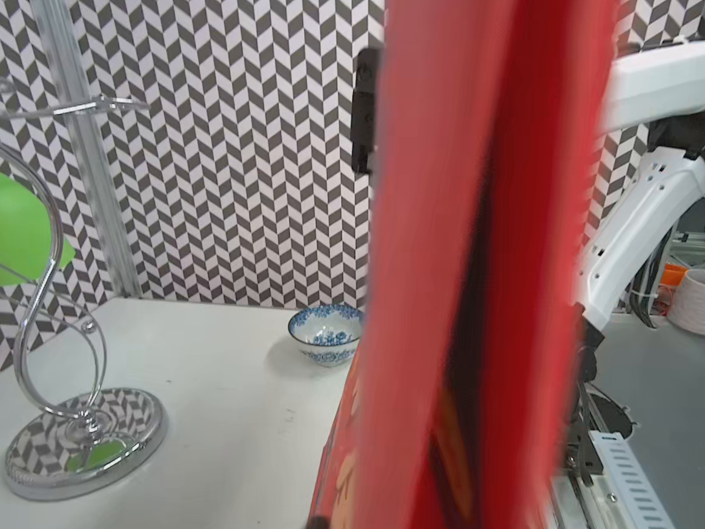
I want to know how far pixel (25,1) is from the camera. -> About 68.4 cm
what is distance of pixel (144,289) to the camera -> About 88.9 cm
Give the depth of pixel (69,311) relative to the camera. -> About 75.0 cm
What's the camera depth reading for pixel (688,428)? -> About 45.9 cm
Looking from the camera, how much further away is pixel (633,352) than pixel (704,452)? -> About 17.9 cm
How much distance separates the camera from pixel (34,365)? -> About 62.5 cm
